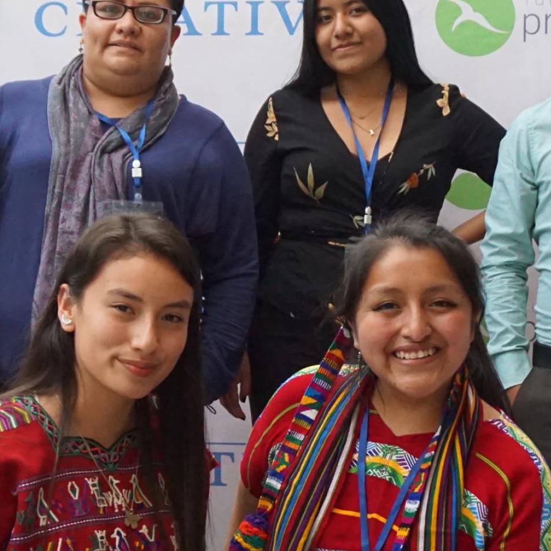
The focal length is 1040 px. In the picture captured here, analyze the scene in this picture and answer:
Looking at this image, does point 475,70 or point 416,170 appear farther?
point 475,70

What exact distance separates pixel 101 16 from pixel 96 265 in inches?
30.1

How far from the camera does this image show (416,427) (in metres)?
1.84

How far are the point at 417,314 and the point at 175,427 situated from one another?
0.48m

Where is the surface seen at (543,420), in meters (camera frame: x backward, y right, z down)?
(-2.47, 0.64, 0.35)

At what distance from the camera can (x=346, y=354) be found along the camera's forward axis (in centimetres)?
200

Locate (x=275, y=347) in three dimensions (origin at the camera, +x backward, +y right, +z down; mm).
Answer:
(-2593, 0, 179)

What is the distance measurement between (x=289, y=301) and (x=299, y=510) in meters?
0.85

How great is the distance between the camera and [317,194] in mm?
2548

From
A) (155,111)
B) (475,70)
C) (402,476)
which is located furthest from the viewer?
(475,70)

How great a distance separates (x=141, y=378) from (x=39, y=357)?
20 cm

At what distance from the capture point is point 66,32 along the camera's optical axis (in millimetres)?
3157

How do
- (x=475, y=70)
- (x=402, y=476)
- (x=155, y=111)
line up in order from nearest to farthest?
(x=402, y=476)
(x=155, y=111)
(x=475, y=70)

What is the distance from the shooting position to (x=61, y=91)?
2316 millimetres

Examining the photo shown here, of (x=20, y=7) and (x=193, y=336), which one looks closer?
(x=193, y=336)

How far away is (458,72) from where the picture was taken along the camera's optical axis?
304 centimetres

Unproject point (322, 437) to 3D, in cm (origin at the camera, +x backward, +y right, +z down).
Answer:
(-184, 8, 29)

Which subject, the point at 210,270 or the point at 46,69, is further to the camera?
the point at 46,69

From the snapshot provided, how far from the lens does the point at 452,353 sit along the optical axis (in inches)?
71.0

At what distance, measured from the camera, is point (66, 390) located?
1741 millimetres

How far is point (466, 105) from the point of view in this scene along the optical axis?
263cm

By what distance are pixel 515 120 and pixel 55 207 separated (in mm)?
1173

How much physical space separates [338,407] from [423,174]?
0.85 m
